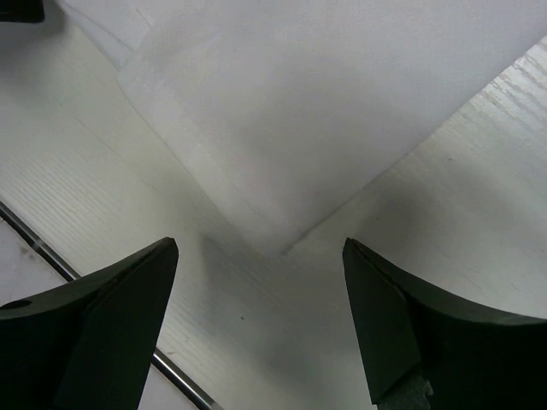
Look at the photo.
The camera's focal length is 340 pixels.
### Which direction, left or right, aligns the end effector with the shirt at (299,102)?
Right, judging by the image.

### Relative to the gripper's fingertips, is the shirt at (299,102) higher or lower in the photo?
In the photo, the shirt at (299,102) appears higher than the gripper's fingertips.

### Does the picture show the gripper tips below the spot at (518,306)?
No.

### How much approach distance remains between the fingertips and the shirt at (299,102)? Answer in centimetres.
Close to 4.0 centimetres.

